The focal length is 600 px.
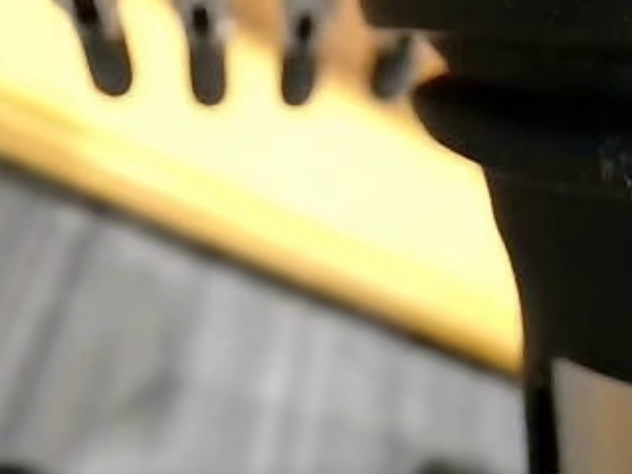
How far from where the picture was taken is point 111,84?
0.496ft

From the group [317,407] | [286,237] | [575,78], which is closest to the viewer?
[575,78]

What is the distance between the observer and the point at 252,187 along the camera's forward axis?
17.46 inches

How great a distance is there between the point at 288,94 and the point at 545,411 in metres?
0.106

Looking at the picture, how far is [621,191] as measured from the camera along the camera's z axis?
2.65 inches

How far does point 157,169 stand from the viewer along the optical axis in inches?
16.39

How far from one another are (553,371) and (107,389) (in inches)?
20.19

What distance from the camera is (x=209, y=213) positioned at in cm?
44.2

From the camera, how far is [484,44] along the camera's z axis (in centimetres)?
7.2

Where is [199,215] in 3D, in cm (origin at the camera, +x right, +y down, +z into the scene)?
(-8.8, -1.7, 44.4)

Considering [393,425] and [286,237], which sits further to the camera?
[393,425]

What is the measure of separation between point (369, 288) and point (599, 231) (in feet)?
1.401

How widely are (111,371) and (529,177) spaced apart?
538 millimetres

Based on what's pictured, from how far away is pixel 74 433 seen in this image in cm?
51.5

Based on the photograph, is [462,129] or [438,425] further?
[438,425]

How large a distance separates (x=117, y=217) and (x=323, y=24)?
19.53 inches

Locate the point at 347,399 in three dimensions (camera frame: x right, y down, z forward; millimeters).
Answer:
(33, 180, 687)

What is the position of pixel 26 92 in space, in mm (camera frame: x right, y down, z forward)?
(-194, -97, 377)

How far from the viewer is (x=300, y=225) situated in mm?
459

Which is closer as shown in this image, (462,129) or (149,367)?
(462,129)

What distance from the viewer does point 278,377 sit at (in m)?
0.645

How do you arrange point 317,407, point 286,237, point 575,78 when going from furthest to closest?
point 317,407, point 286,237, point 575,78

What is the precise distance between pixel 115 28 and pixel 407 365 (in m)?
0.664
